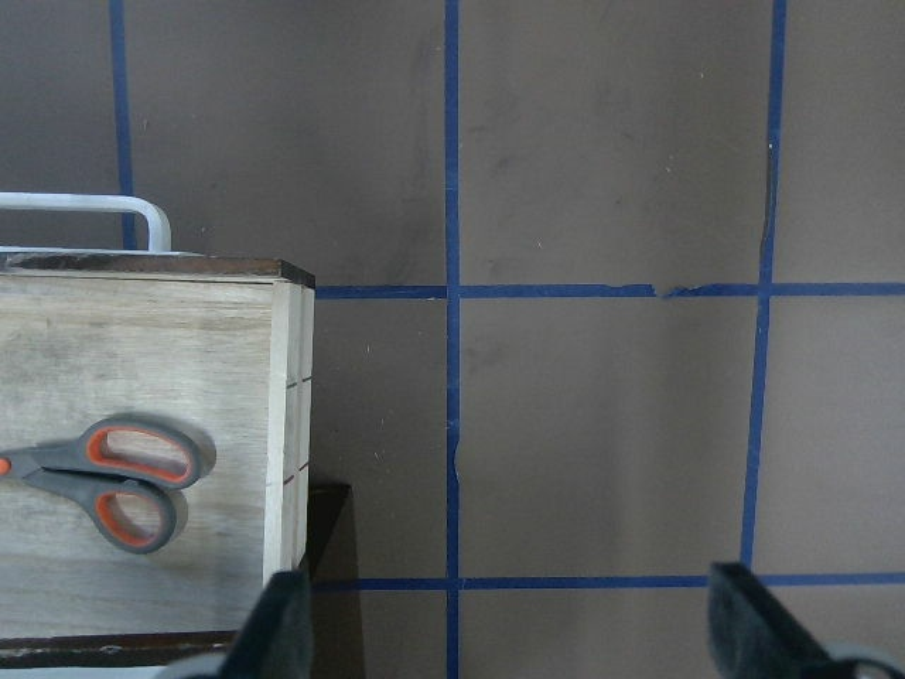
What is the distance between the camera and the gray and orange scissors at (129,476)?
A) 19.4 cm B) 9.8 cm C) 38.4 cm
C
